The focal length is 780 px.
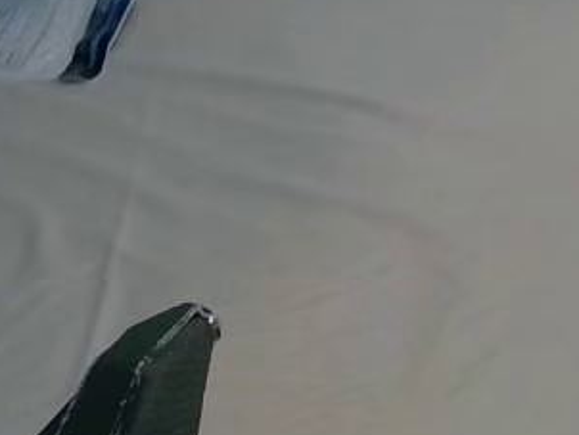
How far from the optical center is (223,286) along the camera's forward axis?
0.57 m

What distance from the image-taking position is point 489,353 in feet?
1.56

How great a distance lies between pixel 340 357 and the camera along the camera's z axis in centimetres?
49.5

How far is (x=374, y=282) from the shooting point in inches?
21.11

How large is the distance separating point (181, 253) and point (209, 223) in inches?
1.39

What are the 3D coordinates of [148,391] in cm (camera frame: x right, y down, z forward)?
(-1.5, 1.9, 8.6)

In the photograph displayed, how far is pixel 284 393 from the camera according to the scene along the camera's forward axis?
48.4cm

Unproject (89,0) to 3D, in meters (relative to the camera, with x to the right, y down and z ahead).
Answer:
(-0.212, -0.233, 0.888)

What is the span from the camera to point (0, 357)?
568 millimetres

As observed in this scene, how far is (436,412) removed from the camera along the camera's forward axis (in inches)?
17.73

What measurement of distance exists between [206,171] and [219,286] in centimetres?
13.5

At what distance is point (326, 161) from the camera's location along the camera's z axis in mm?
646

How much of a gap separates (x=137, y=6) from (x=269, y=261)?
43.5 centimetres

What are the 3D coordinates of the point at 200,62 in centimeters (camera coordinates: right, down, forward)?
(-8.5, -15.2, 79.5)

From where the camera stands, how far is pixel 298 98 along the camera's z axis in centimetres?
72.3
